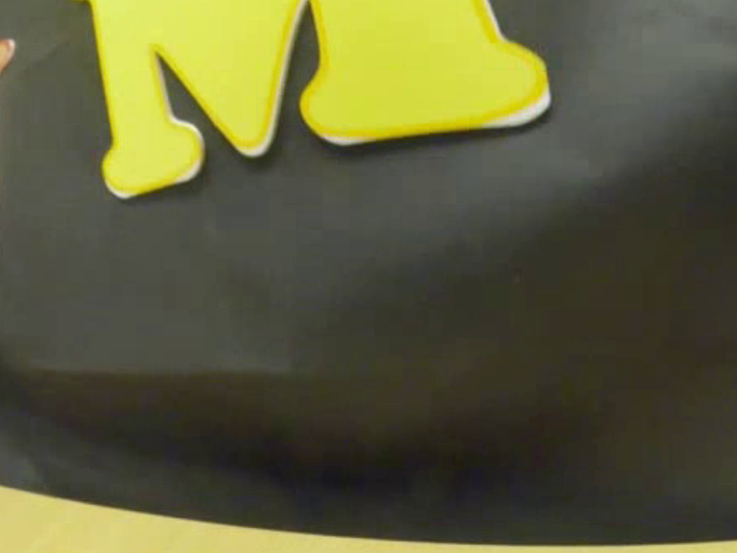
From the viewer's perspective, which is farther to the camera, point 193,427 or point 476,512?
point 193,427

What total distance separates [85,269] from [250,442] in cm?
23.5

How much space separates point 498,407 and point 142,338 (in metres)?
0.304

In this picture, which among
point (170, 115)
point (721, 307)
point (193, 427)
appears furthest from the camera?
point (193, 427)

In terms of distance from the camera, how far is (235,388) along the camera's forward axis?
41.9 cm

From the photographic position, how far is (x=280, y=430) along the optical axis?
1.372 ft

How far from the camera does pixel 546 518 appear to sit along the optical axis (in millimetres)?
367

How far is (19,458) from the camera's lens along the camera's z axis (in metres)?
0.602

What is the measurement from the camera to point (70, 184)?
418mm

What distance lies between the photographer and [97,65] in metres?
0.377

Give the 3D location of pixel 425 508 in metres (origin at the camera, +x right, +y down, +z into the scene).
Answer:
(0.046, 0.215, 0.398)

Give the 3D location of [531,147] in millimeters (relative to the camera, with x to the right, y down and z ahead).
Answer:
(92, -91, 298)

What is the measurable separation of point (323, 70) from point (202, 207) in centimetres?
14.1

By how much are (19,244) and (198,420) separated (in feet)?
0.929

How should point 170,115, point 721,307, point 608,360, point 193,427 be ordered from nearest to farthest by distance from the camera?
point 721,307 < point 608,360 < point 170,115 < point 193,427

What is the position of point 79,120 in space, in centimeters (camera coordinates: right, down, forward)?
(-24.6, -17.2, 39.8)

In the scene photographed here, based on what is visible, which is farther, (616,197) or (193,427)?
(193,427)

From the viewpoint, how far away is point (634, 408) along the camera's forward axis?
321 mm

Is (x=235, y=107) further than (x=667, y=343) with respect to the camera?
Yes

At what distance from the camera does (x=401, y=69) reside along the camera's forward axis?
307mm

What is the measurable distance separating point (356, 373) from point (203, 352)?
0.133 meters

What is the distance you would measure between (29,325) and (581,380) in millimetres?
531

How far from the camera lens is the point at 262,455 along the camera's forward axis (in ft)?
1.426
